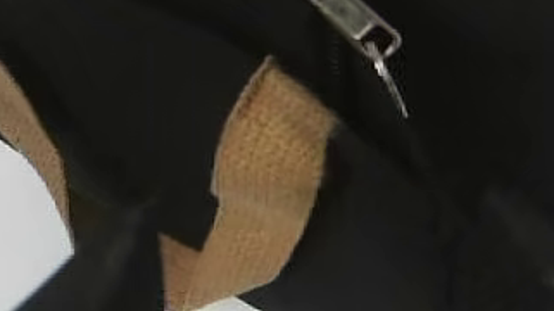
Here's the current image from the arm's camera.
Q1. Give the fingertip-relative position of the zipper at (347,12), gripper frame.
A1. right: 8 millimeters, up: 12 millimeters and forward: 78 millimeters

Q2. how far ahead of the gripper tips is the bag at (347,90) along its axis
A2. approximately 79 millimeters

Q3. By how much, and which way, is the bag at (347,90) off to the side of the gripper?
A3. right: 8 millimeters

